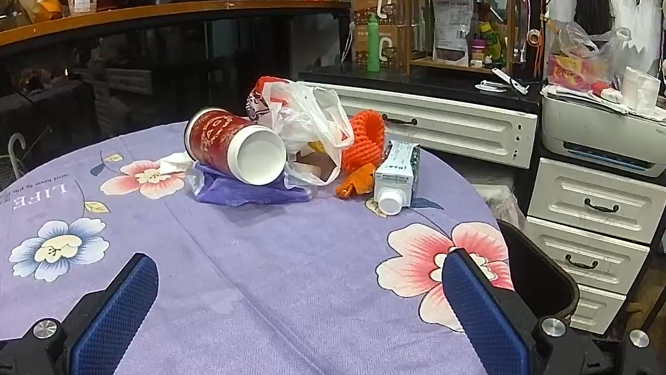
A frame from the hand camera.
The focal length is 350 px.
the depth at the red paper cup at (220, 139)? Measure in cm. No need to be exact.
approximately 40 cm
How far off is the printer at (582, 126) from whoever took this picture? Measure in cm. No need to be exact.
approximately 65 cm
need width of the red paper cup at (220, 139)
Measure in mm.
approximately 62 mm
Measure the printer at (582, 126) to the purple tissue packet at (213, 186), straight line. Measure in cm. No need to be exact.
approximately 82 cm
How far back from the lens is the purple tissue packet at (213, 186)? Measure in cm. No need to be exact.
approximately 43 cm
